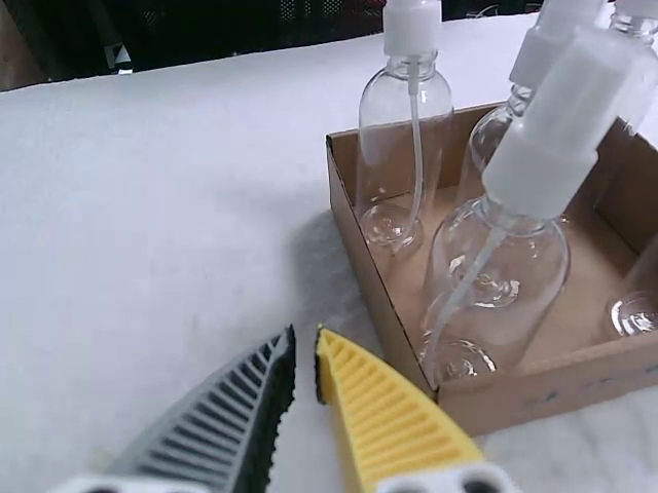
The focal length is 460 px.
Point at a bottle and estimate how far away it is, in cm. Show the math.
Location: (405, 108)
Edge pixels: (359, 125), (449, 128)
Span in pixels = sqrt((449 - 359)**2 + (128 - 125)**2) = 90 px
Physical span ~ 4.3 cm
Depth = focal length * physical span / span in pixels = 460 * 4.3 / 90 = 22.0 cm
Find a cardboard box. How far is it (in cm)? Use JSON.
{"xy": [577, 365], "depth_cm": 17.1}
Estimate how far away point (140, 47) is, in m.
0.632
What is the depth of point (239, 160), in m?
0.343
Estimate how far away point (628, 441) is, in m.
0.206
